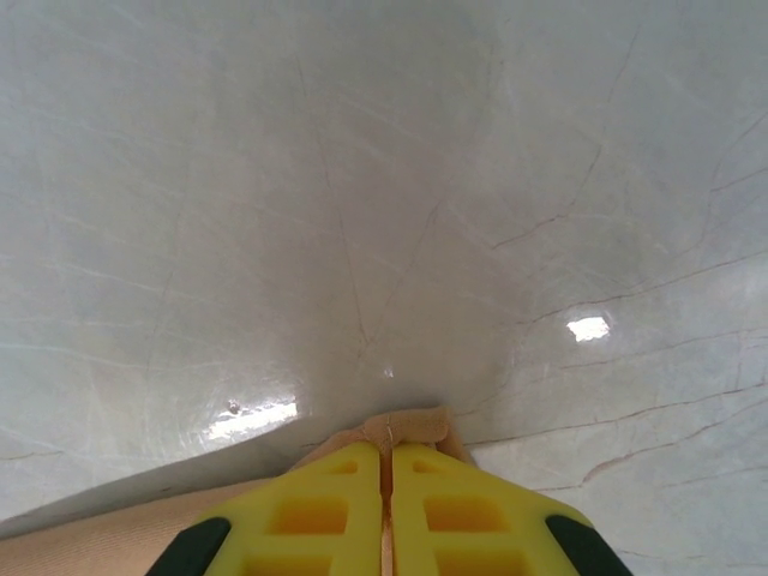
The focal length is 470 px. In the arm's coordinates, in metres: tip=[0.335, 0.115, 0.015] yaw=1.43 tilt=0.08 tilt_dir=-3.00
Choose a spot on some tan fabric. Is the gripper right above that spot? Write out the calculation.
Tan fabric: at (118, 543)
Spot straight below the gripper: (386, 451)
Offset right in the picture ≈ -0.061 m
Offset up in the picture ≈ -0.024 m
Picture right, in the arm's axes = (cos(yaw), sin(yaw)) = (cos(1.43), sin(1.43)) = (0.140, 0.990)
Picture up, in the arm's axes = (-sin(yaw), cos(yaw)) = (-0.990, 0.140)
Move = offset right × picture right + offset up × picture up = -0.061 × (0.140, 0.990) + (-0.024) × (-0.990, 0.140) = (0.015, -0.064) m
New position = tip + move = (0.335, 0.115) + (0.015, -0.064) = (0.350, 0.051) m
Length of the move = √(0.015² + (-0.064)²) = 0.066 m
Lined up (within 0.02 m)? 0.066 ≥ 0.02, so no
